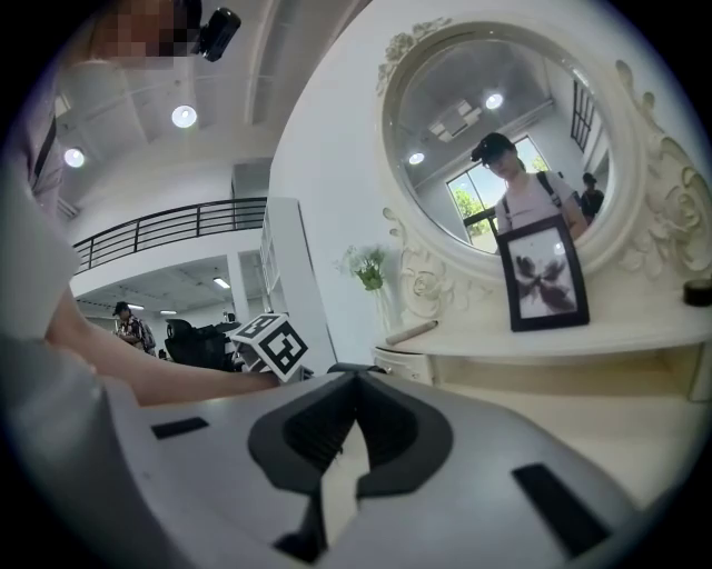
The surface at <255, 271> — depth in cm? No need to be exact.
340
What depth does the camera see the surface at <312, 258> at in cm? No need to be exact.
124
What is the distance between the camera and the surface at <418, 322> in cm? No need to be exact.
41
